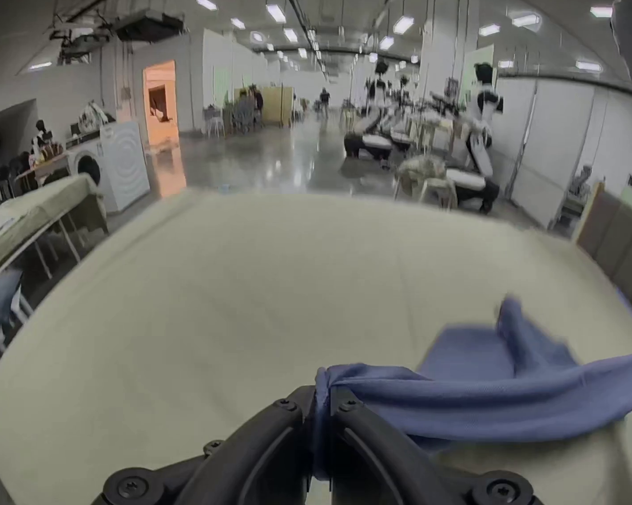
Need the closer of the spot at pixel (260, 274) and the spot at pixel (266, 171) to the camera.

the spot at pixel (260, 274)

Need the closer of the spot at pixel (370, 87) and the spot at pixel (184, 362) to the camera.

the spot at pixel (184, 362)

Need the closer of the spot at pixel (428, 129) and the spot at pixel (165, 365) to the camera.

the spot at pixel (165, 365)

